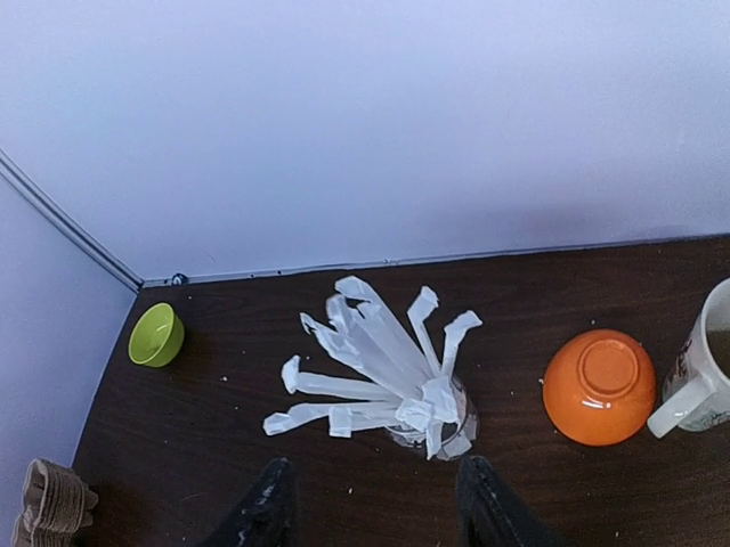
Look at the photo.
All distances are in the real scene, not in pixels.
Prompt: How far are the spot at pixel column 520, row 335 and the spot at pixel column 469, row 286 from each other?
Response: They're about 9.0 cm apart.

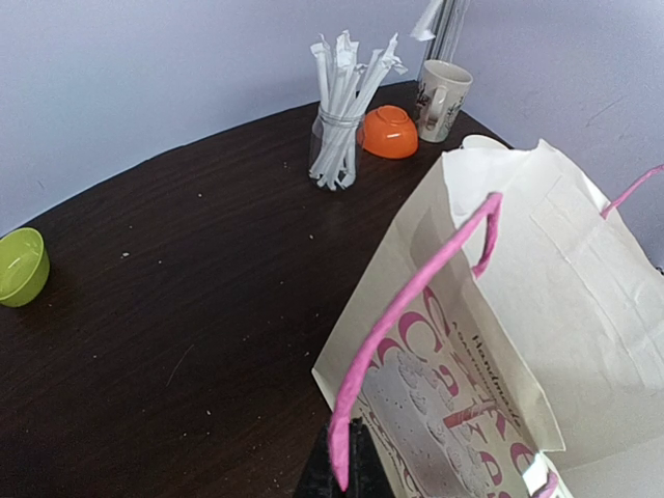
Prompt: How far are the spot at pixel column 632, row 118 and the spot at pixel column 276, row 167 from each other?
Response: They're about 67.4 cm apart.

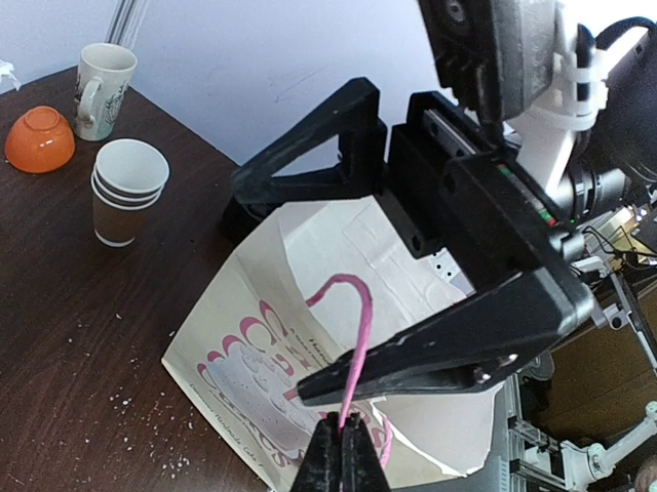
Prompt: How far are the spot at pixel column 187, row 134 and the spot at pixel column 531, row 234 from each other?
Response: They're about 65.0 cm apart.

